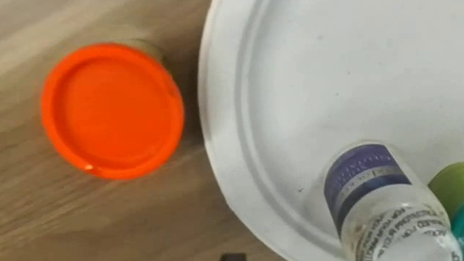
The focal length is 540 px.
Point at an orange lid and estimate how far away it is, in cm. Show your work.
Position in the image: (110, 95)
Endpoints: (41, 111), (183, 111)
Span in pixels = 183 - 41 = 142 px
Actual span: about 5.1 cm
Depth = focal length * actual span / span in pixels = 540 * 5.1 / 142 = 19.4 cm
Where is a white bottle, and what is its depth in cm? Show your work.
Position in the image: (399, 242)
Endpoints: (345, 254), (434, 197)
Span in pixels = sqrt((434 - 345)^2 + (254 - 197)^2) = 106 px
Actual span: about 4.3 cm
Depth = focal length * actual span / span in pixels = 540 * 4.3 / 106 = 21.9 cm
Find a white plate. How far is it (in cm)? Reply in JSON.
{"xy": [457, 45], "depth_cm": 25.2}
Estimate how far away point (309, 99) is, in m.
0.257
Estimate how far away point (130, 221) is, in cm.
27.9
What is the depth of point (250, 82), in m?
0.241
